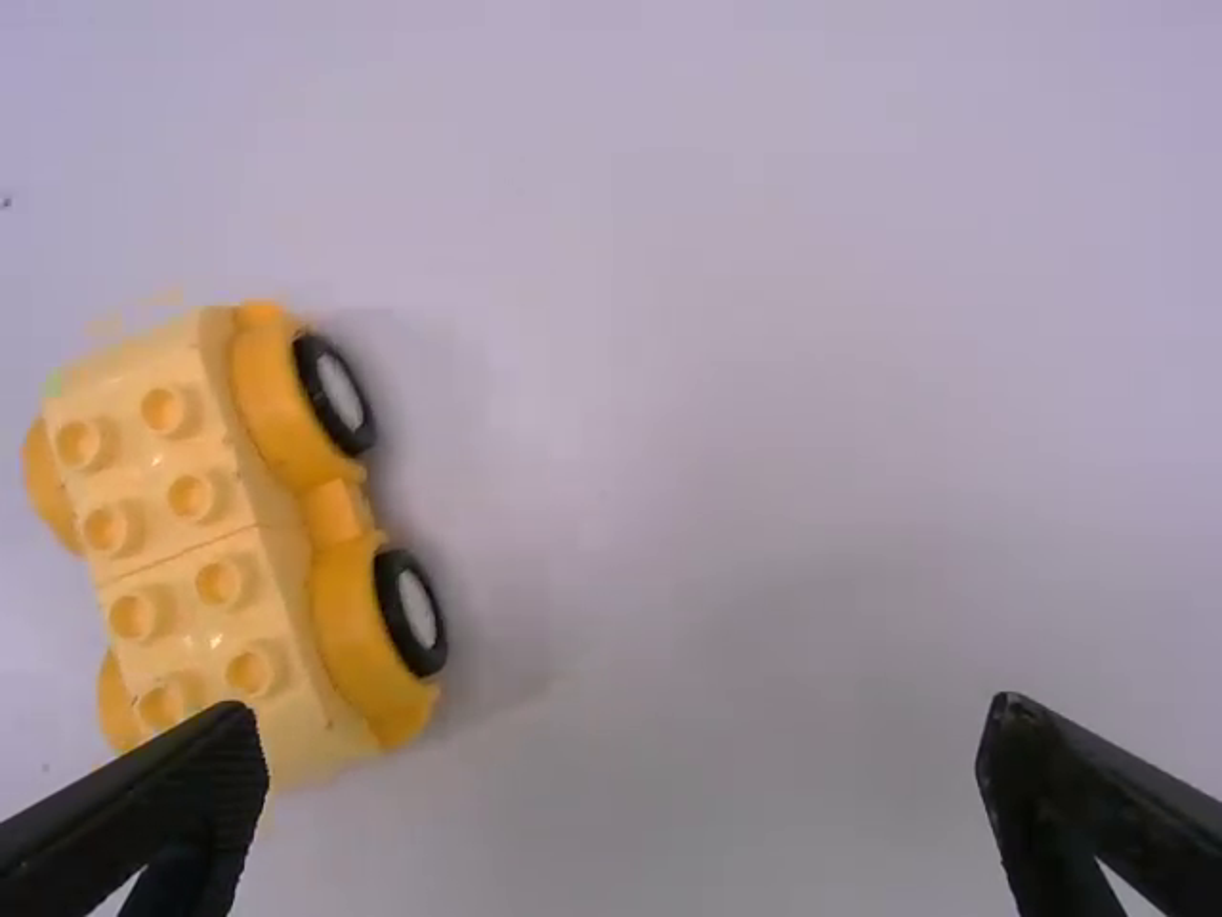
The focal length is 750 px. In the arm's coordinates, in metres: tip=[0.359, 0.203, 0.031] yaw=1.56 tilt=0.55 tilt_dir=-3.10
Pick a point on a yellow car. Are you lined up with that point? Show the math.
Yellow car: pixel (193, 453)
Going straight down, the gripper lands at: (631, 659)
Offset right in the image ≈ -0.075 m
Offset up in the image ≈ 0.041 m
Image right, in the arm's axes = (cos(yaw), sin(yaw)) = (cos(1.56), sin(1.56)) = (0.011, 1.000)
Image up, in the arm's axes = (-sin(yaw), cos(yaw)) = (-1.000, 0.011)
Move = offset right × image right + offset up × image up = -0.075 × (0.011, 1.000) + 0.041 × (-1.000, 0.011) = (-0.042, -0.075) m
Goal = tip + move = (0.359, 0.203) + (-0.042, -0.075) = (0.317, 0.128) m
Distance to move = √((-0.042)² + (-0.075)²) = 0.086 m
Lined up (within 0.02 m)? 0.086 ≥ 0.02, so no
